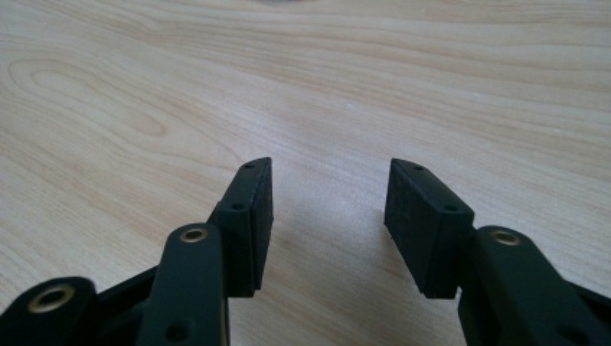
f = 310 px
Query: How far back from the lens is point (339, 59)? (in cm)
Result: 15.6 cm or so.
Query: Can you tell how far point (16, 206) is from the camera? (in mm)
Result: 133 mm.
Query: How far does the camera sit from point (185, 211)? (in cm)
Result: Roughly 12.3 cm from the viewpoint.
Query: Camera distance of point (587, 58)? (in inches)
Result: 5.5 in, roughly.
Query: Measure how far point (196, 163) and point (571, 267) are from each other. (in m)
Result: They're about 0.140 m apart.
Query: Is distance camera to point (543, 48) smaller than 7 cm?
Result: No
